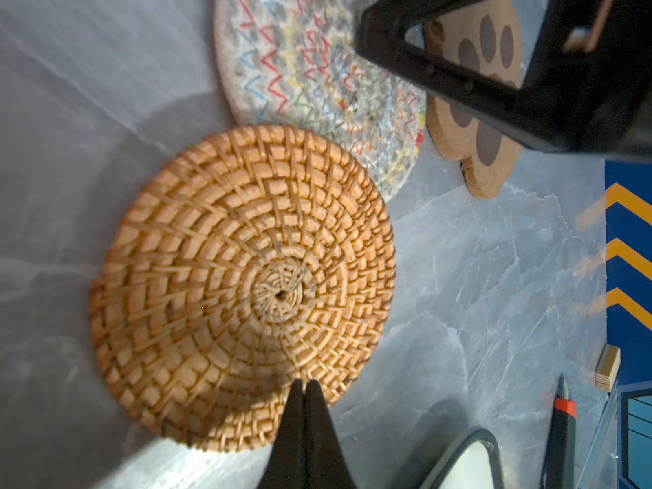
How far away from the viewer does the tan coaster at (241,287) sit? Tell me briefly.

0.088 m from the camera.

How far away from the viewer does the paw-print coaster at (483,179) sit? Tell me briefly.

0.182 m from the camera.

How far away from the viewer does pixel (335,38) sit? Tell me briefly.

0.106 m from the camera.

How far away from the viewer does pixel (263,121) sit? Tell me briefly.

0.091 m from the camera.

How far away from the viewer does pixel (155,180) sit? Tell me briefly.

0.072 m from the camera.

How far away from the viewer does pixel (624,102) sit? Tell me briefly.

0.065 m from the camera.

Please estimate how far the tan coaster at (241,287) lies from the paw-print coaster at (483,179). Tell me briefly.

Best guess: 0.167 m.

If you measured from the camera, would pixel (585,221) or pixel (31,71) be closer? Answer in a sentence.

Pixel (31,71) is closest.

